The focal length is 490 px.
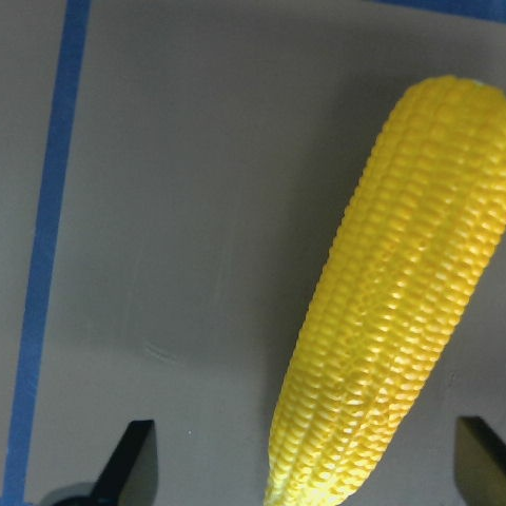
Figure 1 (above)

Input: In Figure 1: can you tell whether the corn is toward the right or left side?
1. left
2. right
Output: 2
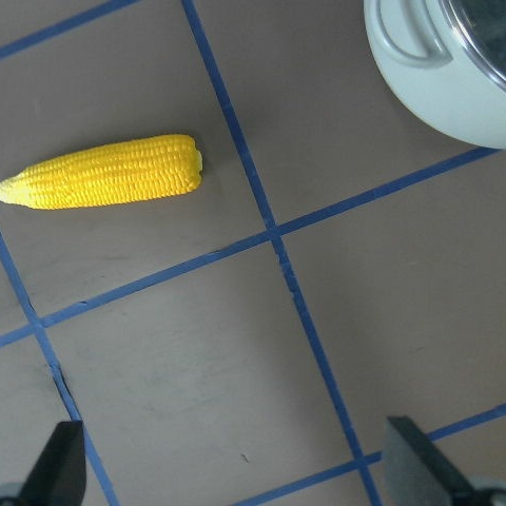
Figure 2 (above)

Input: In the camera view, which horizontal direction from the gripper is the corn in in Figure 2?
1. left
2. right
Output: 1
